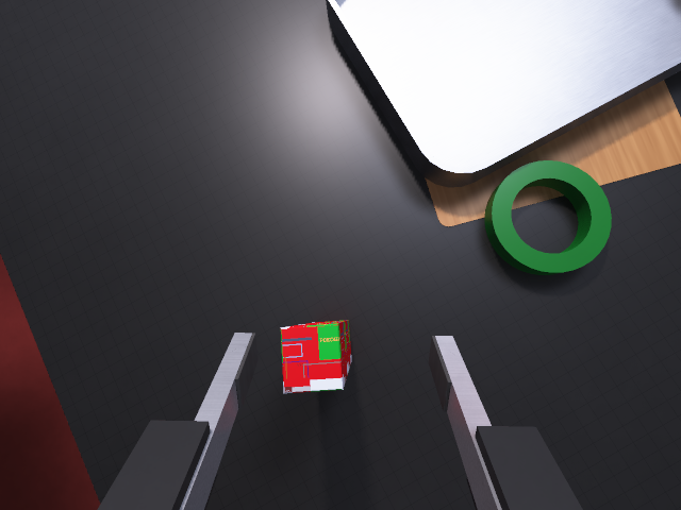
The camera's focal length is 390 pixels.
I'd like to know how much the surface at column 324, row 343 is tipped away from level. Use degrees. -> 0
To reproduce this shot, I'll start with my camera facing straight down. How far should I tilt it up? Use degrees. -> 9
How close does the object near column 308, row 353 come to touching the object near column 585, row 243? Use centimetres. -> 16.7
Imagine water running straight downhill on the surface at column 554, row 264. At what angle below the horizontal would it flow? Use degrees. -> 0
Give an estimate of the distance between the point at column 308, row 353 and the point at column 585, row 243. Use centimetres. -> 29.5
